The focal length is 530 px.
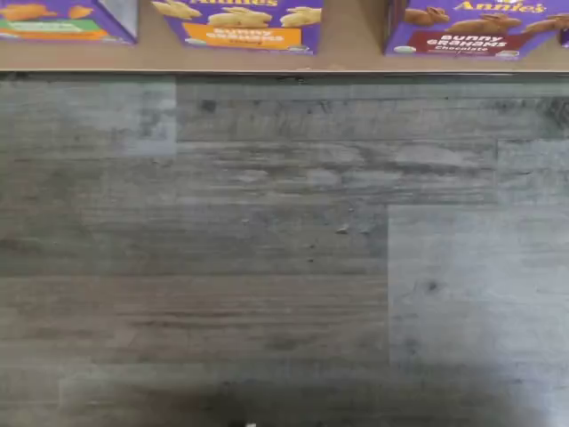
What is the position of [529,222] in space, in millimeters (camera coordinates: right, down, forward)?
(274, 0, 624)

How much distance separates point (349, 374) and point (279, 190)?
0.230 metres

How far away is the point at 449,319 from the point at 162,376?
343 millimetres

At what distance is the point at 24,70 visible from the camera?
1.840 feet

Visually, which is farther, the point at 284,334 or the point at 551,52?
the point at 284,334

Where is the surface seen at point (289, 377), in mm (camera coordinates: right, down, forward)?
(-3, 181, 631)

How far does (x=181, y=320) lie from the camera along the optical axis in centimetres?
63.2

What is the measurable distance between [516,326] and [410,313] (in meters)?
0.123

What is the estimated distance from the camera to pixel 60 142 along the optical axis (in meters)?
0.631

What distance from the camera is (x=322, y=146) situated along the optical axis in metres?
0.626

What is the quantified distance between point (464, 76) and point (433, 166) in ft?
0.360

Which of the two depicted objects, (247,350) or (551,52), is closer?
(551,52)

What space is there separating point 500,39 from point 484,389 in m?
0.386

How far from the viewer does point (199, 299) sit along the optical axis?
0.631 m

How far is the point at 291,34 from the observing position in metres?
0.488

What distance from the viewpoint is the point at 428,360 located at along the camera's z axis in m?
0.628

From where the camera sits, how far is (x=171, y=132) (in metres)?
0.628

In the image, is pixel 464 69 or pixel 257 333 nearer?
pixel 464 69

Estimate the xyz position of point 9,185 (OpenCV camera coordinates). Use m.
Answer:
(-0.331, -0.044, 0.632)

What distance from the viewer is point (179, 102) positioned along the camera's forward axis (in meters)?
0.628

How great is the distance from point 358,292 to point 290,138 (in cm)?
19.7
